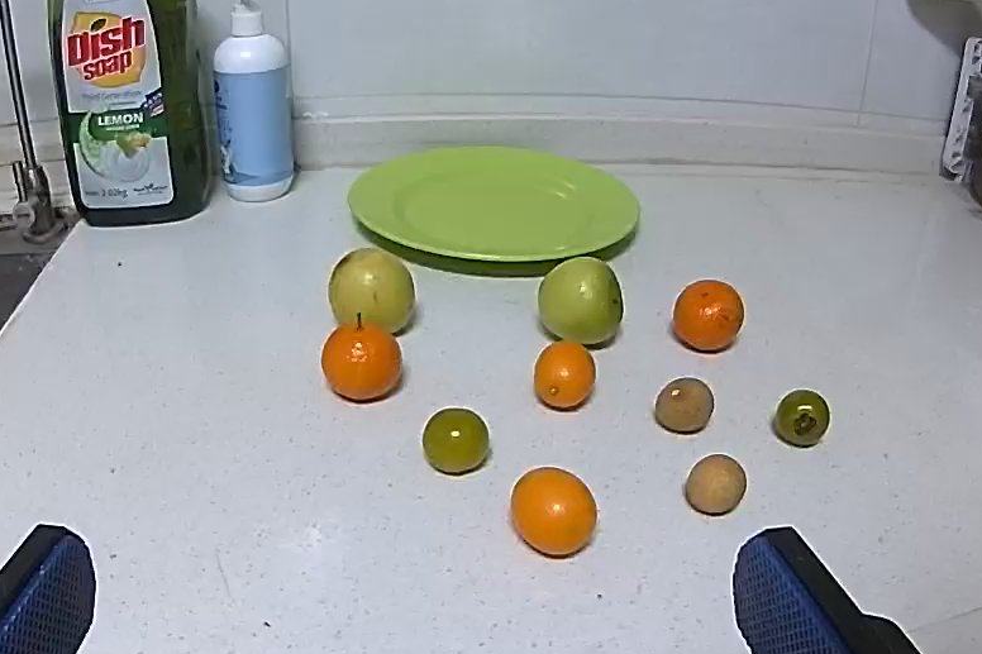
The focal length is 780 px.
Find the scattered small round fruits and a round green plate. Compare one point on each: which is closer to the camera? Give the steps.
Scattered small round fruits: at (553, 511), depth ≈ 29.1 cm
Round green plate: at (494, 216), depth ≈ 58.9 cm
Comparison: 29.1 < 58.9
Answer: scattered small round fruits
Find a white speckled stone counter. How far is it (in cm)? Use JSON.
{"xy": [167, 464], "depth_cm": 34.9}
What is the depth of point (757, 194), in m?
0.654
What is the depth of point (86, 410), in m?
0.384
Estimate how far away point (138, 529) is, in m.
0.311
